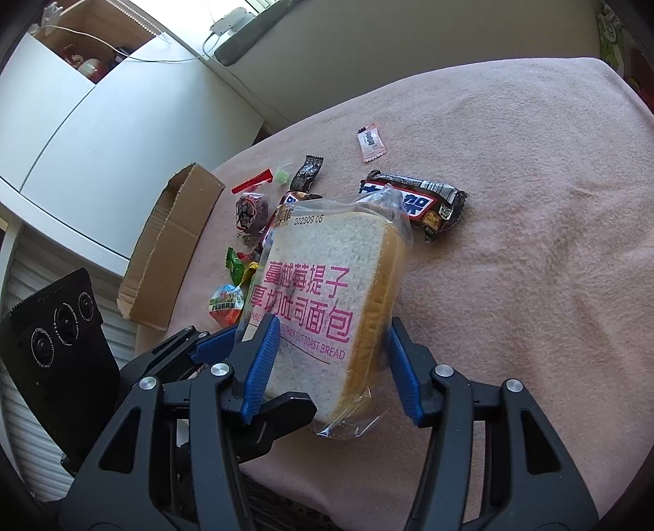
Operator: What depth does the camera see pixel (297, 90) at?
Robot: 24.0 in
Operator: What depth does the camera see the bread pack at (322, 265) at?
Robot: 4.3 in
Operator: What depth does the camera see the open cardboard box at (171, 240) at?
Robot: 10.7 in
